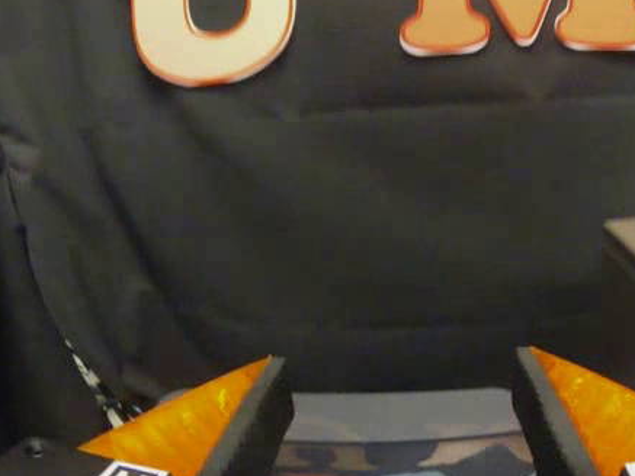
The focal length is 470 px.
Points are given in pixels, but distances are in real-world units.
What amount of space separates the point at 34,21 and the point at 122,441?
84.3 cm

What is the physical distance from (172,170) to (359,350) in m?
0.463

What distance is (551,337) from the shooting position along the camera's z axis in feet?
2.301

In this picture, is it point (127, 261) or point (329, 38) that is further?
point (127, 261)

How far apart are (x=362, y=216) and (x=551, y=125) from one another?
30.9 cm

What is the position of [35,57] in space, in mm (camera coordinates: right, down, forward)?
(-518, -323, 651)

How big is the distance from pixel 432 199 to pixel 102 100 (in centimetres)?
57.7

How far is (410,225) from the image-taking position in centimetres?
66.9

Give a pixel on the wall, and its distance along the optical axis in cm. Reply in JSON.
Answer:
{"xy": [363, 187], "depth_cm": 66.1}

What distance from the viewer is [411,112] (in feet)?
1.965

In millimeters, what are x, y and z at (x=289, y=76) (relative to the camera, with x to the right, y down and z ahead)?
(-45, -255, 618)

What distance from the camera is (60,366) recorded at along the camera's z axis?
2.597 ft

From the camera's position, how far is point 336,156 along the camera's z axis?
0.651 metres

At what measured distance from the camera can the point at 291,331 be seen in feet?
2.651

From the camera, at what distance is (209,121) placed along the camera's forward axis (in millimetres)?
675

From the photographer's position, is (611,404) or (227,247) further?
(227,247)

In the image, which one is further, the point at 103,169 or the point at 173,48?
the point at 103,169

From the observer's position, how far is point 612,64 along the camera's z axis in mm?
505
